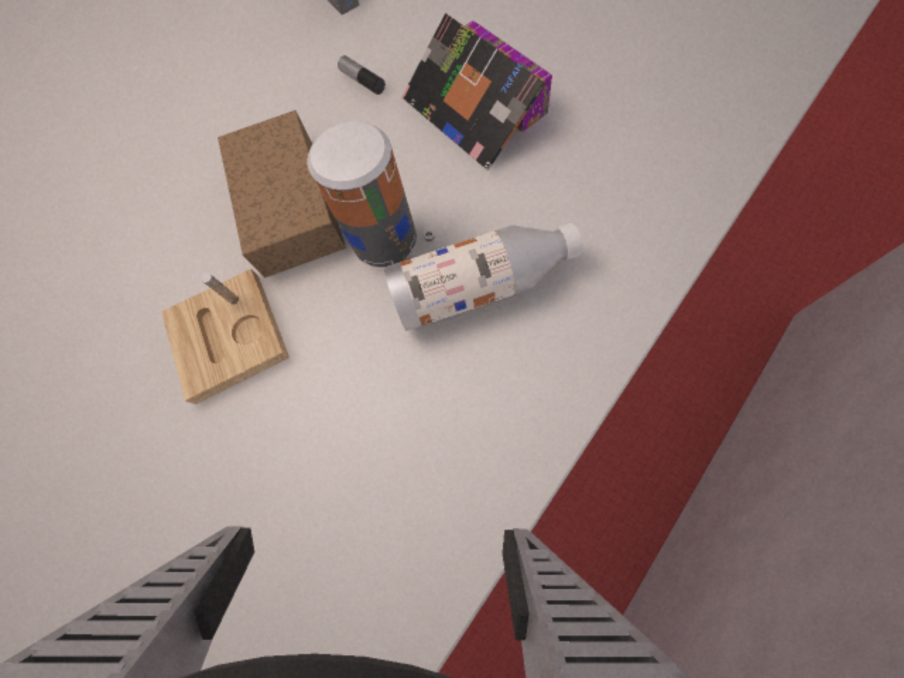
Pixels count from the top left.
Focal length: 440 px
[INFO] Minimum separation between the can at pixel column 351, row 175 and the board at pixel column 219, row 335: 0.097 meters
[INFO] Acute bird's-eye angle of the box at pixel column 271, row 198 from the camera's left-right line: 70°
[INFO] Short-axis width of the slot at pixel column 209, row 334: 0.014 meters
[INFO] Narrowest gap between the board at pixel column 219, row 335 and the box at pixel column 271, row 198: 0.006 meters
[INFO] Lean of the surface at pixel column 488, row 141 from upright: 52°
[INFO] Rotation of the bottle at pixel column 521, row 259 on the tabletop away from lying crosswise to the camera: 18°
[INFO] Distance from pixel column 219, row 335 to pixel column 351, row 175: 0.202 meters
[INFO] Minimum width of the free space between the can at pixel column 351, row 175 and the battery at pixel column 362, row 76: 0.168 meters
